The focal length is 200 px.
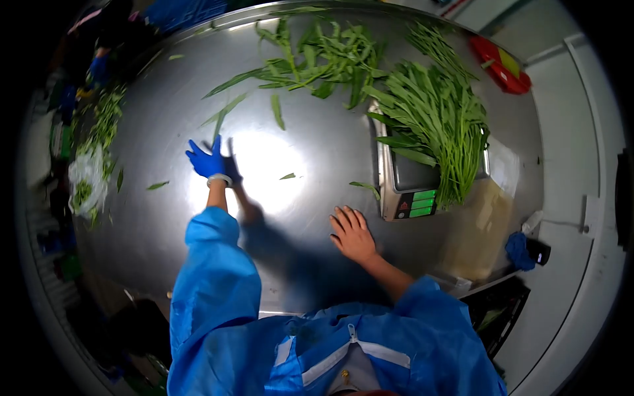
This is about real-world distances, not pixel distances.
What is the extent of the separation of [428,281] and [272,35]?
2.631ft

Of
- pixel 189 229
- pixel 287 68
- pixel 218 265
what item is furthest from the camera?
pixel 287 68

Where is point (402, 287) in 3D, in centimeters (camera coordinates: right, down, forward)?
(20.5, 22.1, 45.0)

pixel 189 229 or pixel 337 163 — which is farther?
pixel 337 163

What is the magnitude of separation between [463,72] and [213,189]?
0.910 meters

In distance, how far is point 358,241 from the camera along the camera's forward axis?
530 mm

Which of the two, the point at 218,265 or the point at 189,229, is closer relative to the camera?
the point at 218,265

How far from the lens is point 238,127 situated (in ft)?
1.748

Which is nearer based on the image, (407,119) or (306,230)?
(407,119)

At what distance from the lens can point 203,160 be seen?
47.7 centimetres

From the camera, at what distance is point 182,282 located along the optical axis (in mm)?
269

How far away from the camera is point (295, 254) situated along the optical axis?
1.882 ft

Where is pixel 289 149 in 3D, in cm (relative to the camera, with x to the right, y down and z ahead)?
(-8.8, -13.8, 54.2)

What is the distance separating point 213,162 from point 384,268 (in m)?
0.519

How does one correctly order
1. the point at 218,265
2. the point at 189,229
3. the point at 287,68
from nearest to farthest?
1. the point at 218,265
2. the point at 189,229
3. the point at 287,68

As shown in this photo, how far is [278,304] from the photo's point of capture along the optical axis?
0.591m

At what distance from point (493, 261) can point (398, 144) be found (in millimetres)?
670

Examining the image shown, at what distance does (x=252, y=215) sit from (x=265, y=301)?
0.285 m

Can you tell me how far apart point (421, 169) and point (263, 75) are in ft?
1.662

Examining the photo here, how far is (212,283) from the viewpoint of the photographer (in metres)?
0.292

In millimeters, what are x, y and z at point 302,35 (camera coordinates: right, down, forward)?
(-60, -514, 476)

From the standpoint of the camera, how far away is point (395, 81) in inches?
15.41

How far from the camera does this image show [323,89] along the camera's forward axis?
0.512 meters
